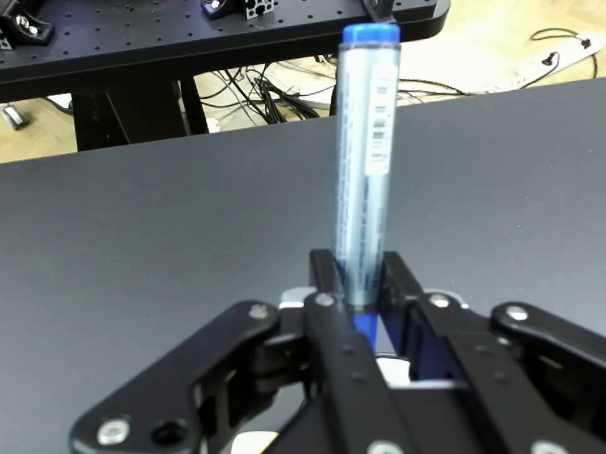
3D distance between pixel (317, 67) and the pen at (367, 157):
58.8 inches
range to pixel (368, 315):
6.5 inches
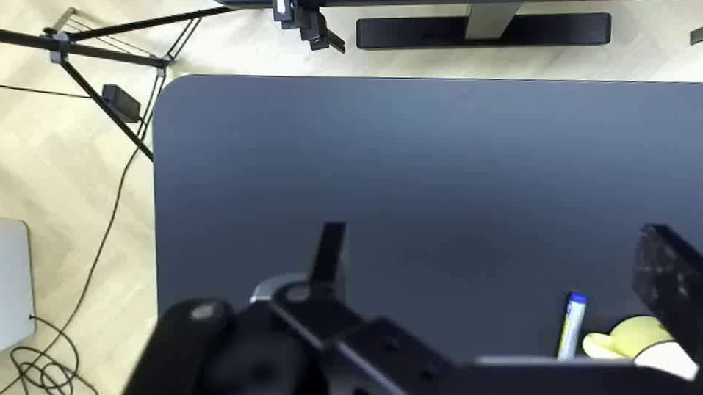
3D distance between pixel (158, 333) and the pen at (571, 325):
22.3 inches
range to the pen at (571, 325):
23.0 inches
